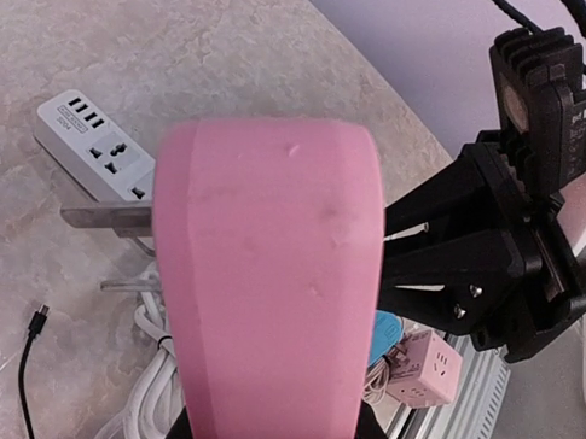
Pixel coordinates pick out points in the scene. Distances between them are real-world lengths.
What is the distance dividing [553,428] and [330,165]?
0.78 metres

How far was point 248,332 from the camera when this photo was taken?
6.0cm

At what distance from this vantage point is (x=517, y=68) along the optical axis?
10.7cm

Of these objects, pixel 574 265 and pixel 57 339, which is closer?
pixel 574 265

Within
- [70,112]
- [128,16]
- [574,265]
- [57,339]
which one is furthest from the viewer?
[128,16]

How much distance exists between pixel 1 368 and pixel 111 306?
100 mm

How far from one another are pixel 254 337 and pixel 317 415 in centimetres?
2.1

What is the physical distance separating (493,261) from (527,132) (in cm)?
5.4

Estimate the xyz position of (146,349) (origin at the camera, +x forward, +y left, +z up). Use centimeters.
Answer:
(30.9, 11.3, -10.2)

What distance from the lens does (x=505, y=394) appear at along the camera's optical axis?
537 mm

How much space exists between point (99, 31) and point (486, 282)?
1.470ft

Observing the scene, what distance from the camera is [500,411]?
0.52m

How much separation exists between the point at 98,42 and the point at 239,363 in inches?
17.60

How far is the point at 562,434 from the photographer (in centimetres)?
59.1

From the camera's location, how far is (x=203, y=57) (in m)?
0.48

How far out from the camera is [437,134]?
0.78m

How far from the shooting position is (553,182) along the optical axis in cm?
13.0

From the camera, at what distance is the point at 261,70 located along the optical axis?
0.53 metres

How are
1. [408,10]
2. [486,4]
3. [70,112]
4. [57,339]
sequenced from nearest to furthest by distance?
1. [57,339]
2. [70,112]
3. [486,4]
4. [408,10]

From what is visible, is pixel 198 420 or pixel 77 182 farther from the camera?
pixel 77 182

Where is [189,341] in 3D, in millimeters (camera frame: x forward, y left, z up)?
(60, 15, -18)

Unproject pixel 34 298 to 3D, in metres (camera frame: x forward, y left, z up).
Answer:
(0.274, 0.191, -0.061)

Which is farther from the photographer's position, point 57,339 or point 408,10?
point 408,10
